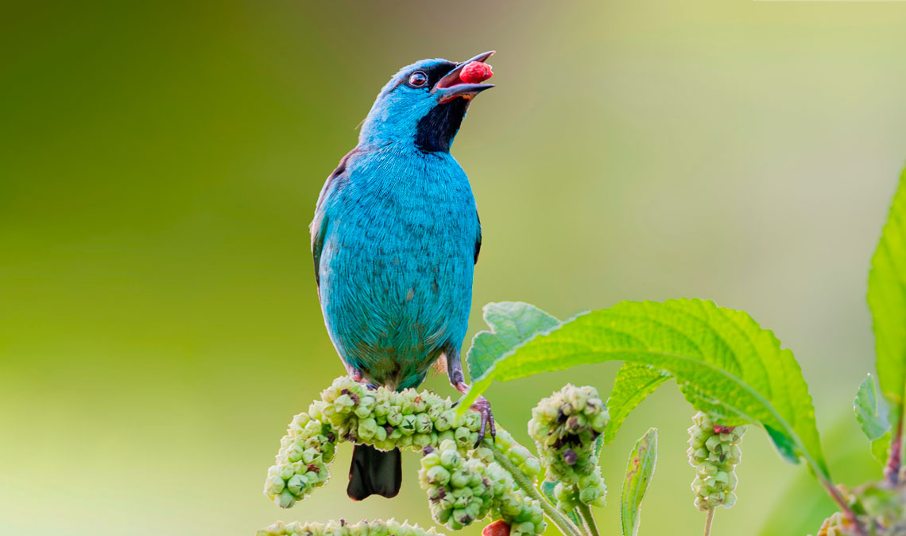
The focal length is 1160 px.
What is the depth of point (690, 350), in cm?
28.7
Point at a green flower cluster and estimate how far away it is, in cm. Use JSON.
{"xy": [365, 428], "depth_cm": 33.4}
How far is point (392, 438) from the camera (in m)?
0.339
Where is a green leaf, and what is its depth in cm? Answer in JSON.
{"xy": [691, 356], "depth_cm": 28.7}
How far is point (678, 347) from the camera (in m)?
0.286
